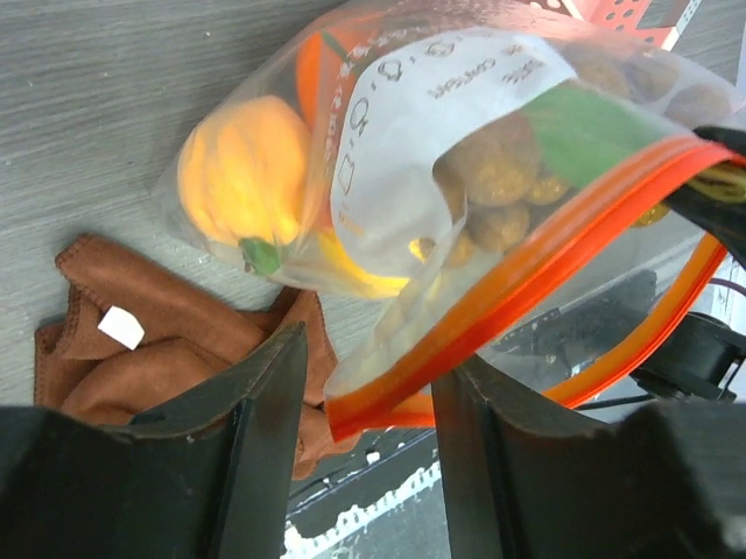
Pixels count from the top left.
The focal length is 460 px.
1. fingertips to the rust-brown cloth near [91, 379], forward component along the approach axis only, in centimeters? A rough figure will do.
4 centimeters
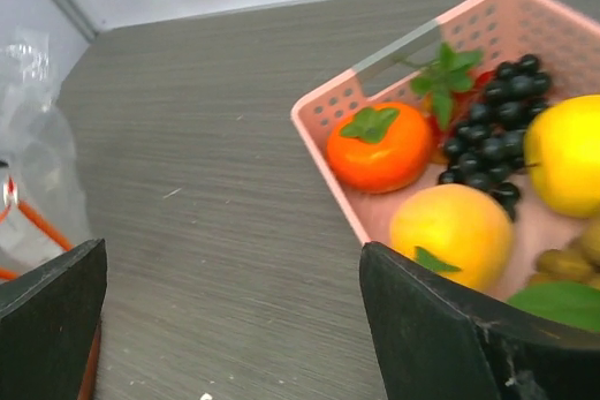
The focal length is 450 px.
2. fingertips to the pink basket near [511, 21], forward component along the approach axis only, in centimeters? A rough figure will do.
26 centimeters
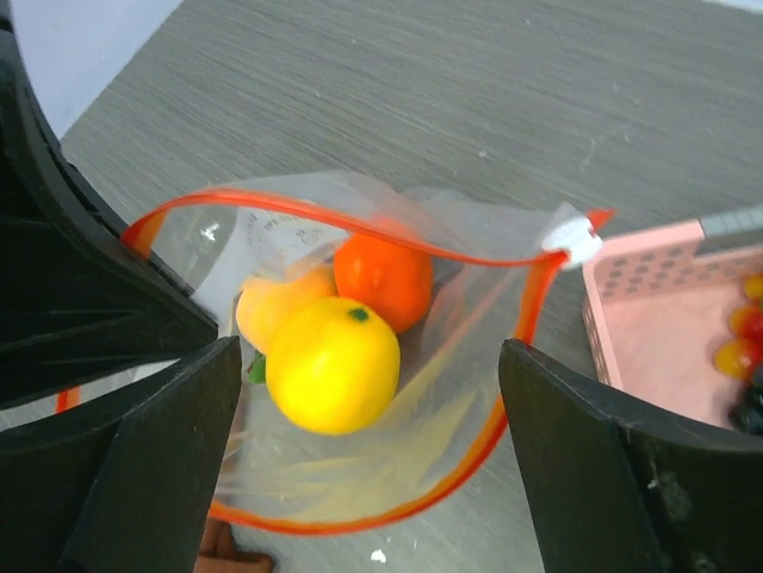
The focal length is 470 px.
3. fingertips to the pink basket near [663, 285], forward component along the approach axis only, in centimeters? A rough figure will do.
12 centimeters
